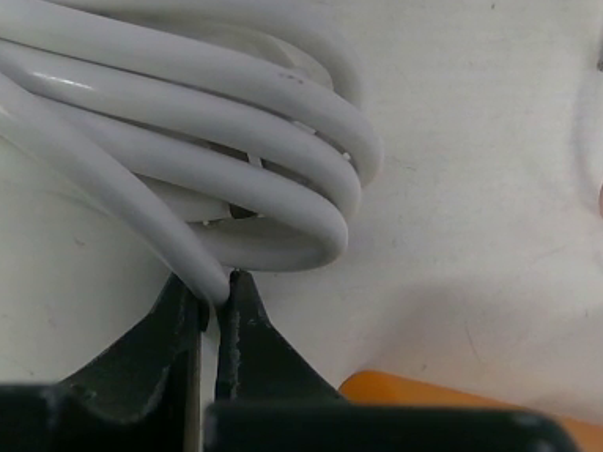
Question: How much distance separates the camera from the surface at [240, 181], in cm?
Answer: 11.2 cm.

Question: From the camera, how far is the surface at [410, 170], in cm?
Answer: 16.7 cm.

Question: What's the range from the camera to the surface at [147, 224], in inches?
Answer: 4.3 in.

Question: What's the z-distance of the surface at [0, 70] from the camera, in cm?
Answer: 9.7 cm.

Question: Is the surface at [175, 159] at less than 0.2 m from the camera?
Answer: Yes.

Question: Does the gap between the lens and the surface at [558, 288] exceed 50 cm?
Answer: No.

